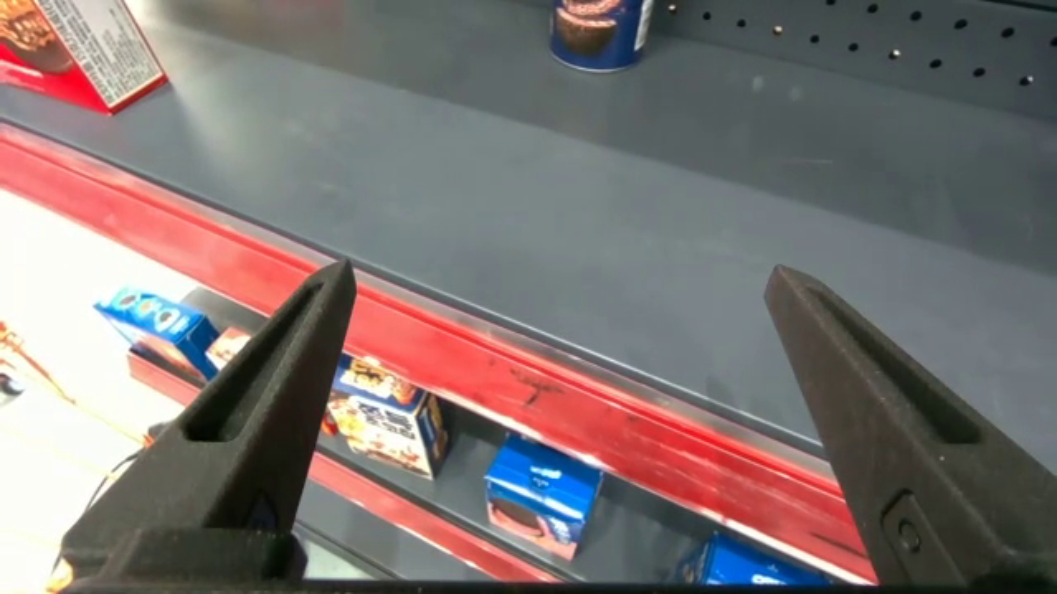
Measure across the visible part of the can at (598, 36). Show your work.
True size ≈ 6.4 cm
Edges: (550, 36), (646, 36)
Size in the image = 646 - 550 = 96 px
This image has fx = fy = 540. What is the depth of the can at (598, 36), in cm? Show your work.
Depth = focal length · true size / size in the image = 540 · 6.4 / 96 = 36.0 cm
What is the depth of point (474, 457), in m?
0.596
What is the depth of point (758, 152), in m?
0.327
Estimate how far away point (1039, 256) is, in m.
0.285
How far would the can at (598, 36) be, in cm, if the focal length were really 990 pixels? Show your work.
Depth = focal length · true size / size in the image = 990 · 6.4 / 96 = 66.0 cm
